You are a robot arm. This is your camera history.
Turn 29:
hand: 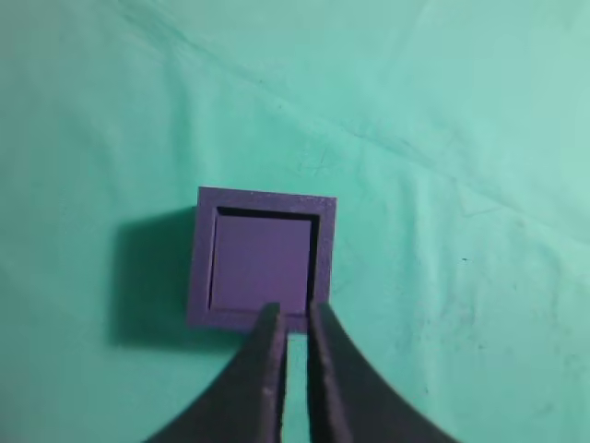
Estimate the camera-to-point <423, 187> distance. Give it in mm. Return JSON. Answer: {"value_mm": 347}
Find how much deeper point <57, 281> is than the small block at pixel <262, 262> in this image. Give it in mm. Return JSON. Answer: {"value_mm": 76}
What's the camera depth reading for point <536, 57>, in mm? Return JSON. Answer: {"value_mm": 352}
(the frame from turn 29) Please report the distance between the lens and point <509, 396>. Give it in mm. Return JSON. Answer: {"value_mm": 335}
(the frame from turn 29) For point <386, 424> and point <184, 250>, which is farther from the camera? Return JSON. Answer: {"value": "point <184, 250>"}
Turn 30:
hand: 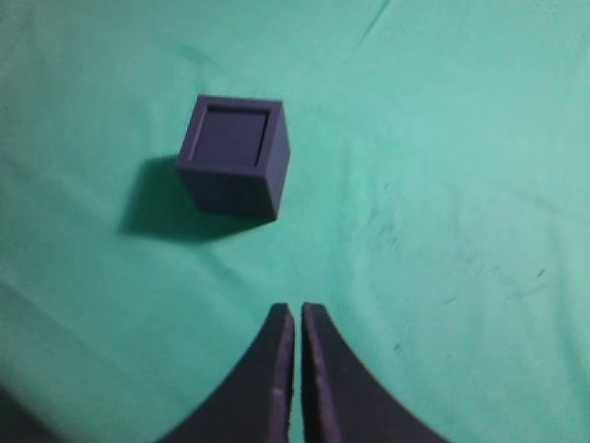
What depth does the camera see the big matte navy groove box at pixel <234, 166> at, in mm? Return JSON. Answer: {"value_mm": 376}
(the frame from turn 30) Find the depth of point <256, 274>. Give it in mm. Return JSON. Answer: {"value_mm": 415}
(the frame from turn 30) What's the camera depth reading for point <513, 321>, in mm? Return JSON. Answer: {"value_mm": 383}
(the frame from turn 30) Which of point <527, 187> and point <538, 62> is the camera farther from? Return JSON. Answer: {"value": "point <538, 62>"}
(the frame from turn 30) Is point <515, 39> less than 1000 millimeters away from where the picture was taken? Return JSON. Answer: {"value": true}
